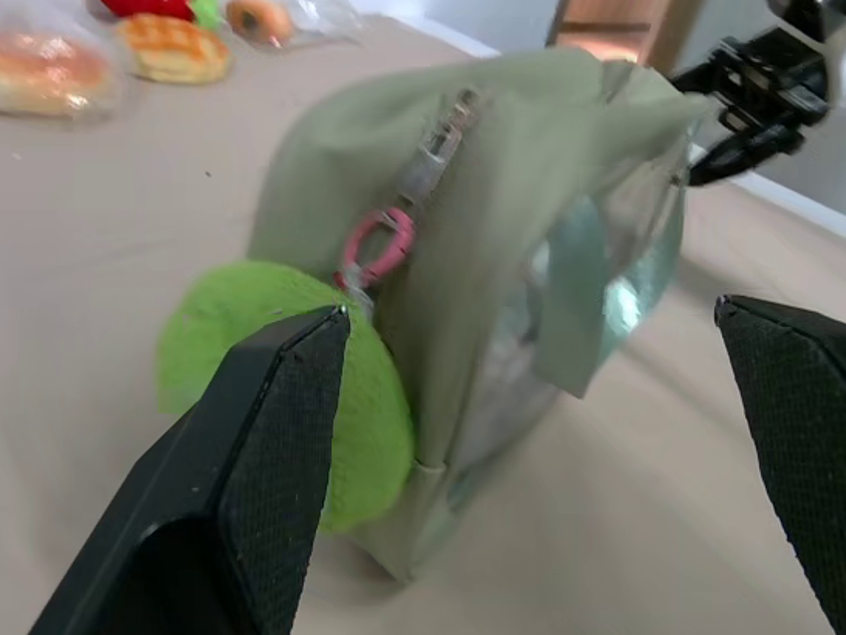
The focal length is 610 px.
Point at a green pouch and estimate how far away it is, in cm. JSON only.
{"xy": [592, 172], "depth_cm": 18.1}
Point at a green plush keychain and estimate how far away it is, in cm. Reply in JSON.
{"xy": [237, 298], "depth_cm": 15.9}
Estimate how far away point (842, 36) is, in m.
0.324
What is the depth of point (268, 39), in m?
0.641
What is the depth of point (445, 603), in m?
0.214
